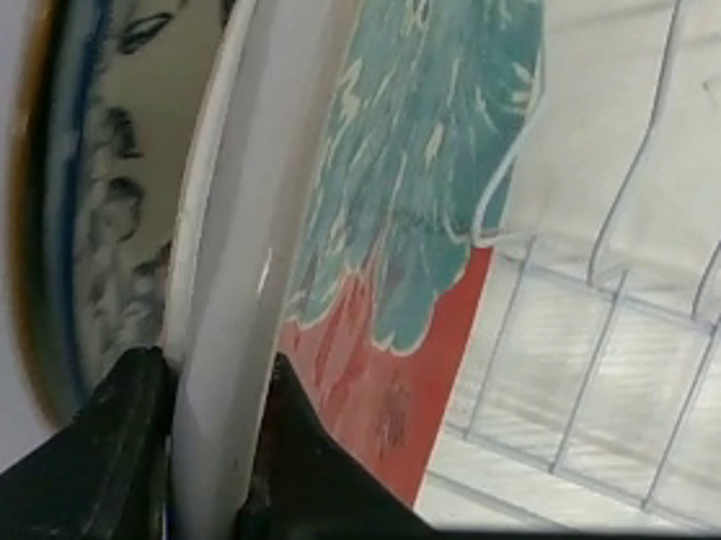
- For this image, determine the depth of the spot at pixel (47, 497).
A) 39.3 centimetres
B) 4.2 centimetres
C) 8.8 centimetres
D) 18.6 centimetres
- C
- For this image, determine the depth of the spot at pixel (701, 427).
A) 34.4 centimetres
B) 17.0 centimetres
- A
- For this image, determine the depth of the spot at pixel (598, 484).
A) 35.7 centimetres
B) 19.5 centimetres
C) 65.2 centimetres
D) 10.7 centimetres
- A
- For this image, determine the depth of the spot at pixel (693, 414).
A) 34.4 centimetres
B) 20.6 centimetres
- A
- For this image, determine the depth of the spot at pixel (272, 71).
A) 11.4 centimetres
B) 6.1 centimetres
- A
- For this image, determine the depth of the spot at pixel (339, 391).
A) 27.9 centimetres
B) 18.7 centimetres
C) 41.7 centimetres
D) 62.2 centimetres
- B
